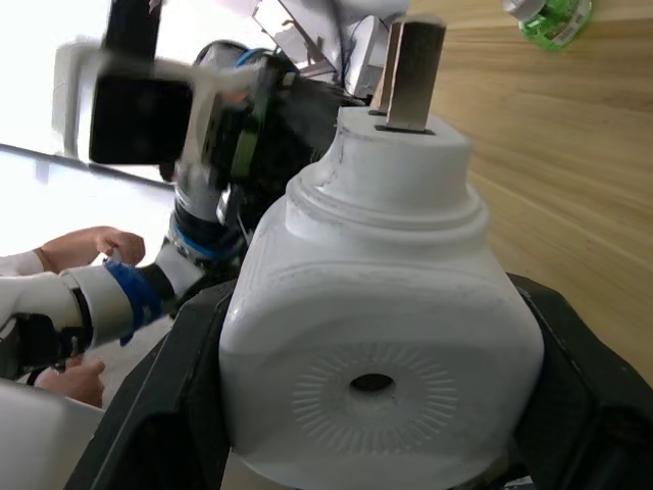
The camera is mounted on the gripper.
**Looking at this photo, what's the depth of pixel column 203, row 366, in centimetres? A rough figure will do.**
6

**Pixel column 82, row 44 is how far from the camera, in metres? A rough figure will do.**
0.14

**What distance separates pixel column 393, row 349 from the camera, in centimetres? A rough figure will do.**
7

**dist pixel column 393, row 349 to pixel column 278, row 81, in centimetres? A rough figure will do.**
13

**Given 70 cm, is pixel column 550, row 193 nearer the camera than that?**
yes

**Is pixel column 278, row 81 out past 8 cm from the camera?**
yes

